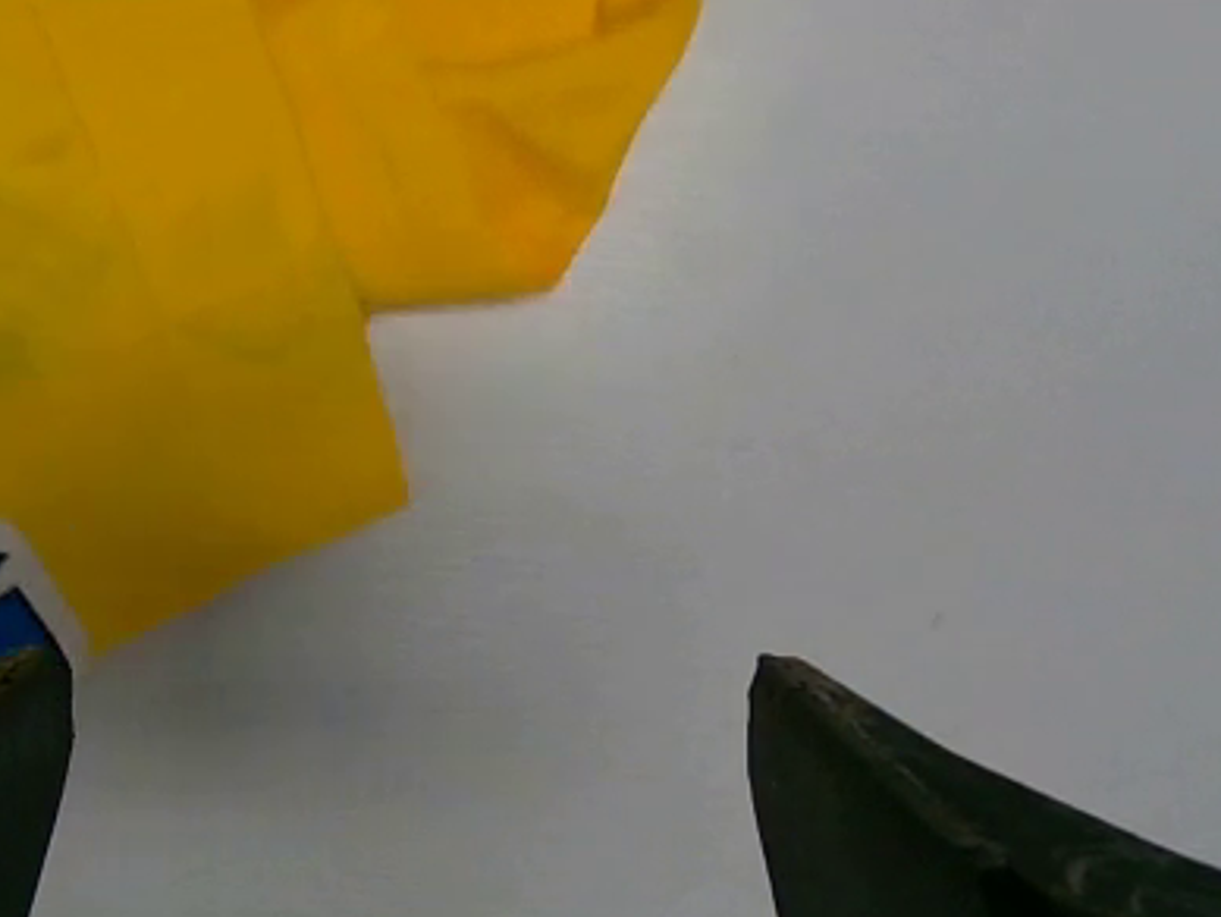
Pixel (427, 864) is 0.0 cm above the table.
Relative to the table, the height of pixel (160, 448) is 3.3 cm.
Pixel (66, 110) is 3.8 cm above the table.
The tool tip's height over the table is 18.6 cm.
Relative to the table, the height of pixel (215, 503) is 2.4 cm.
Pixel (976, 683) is 0.0 cm above the table.
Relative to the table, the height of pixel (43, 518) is 3.9 cm.
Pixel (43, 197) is 4.1 cm above the table.
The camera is 32.6 cm above the table.
